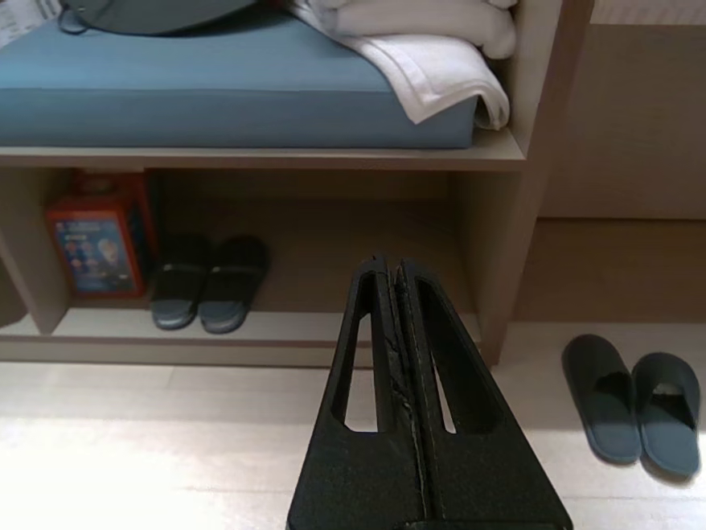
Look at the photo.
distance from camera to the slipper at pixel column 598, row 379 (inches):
36
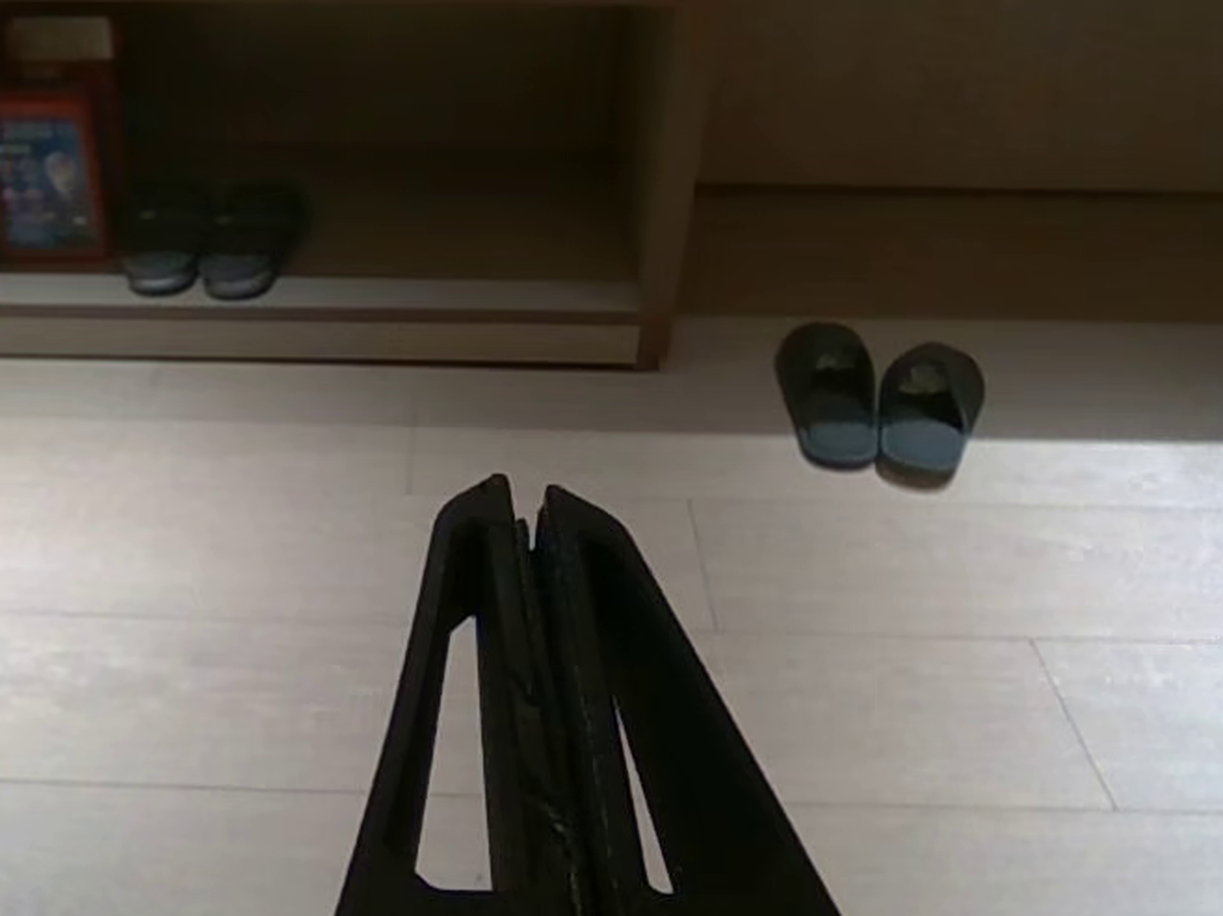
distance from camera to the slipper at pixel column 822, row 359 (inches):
54
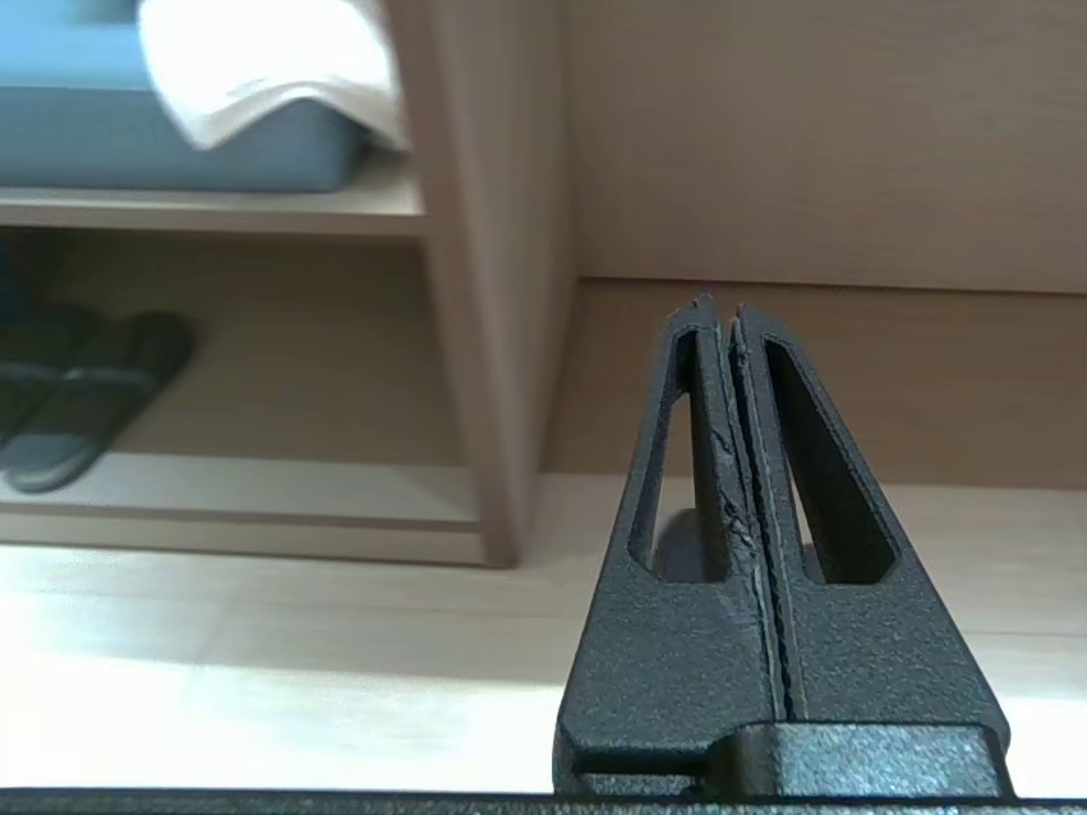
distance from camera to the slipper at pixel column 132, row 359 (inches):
38
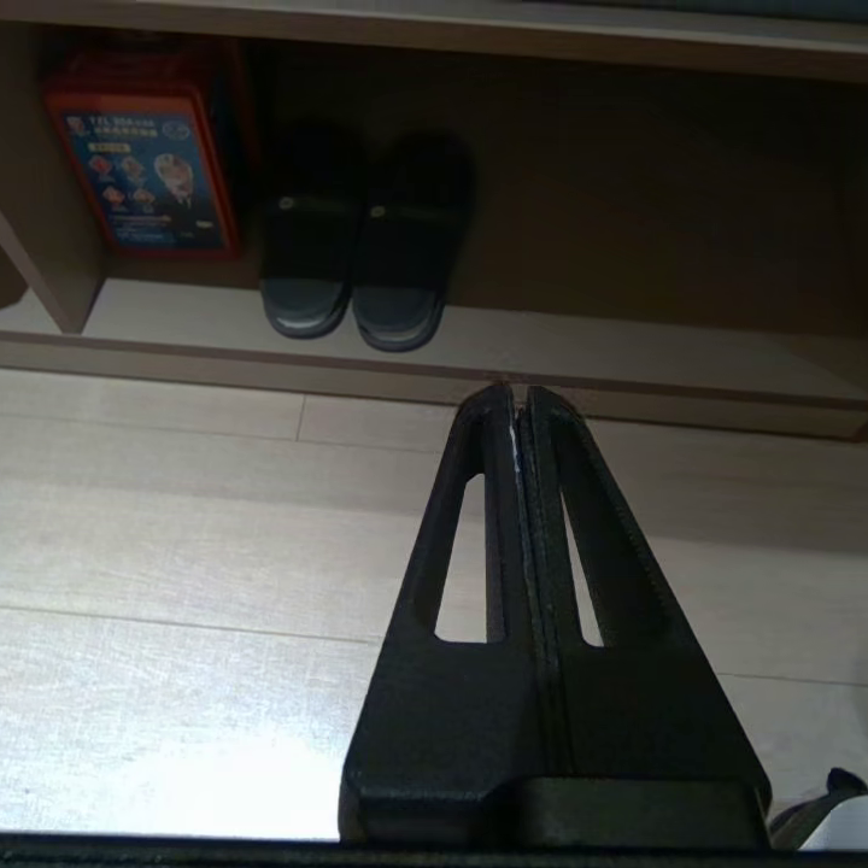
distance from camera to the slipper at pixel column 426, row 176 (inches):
32
